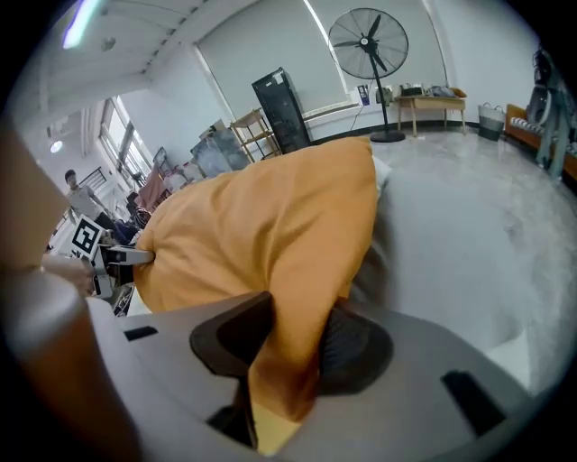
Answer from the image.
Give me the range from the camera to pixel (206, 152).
~1.58 m
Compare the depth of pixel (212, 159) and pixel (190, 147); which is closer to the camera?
Pixel (212, 159)
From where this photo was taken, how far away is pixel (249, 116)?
~1.07 m
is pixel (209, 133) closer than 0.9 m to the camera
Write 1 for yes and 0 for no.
0
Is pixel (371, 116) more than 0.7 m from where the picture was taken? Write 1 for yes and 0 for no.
1
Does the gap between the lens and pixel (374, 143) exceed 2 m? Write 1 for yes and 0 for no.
0
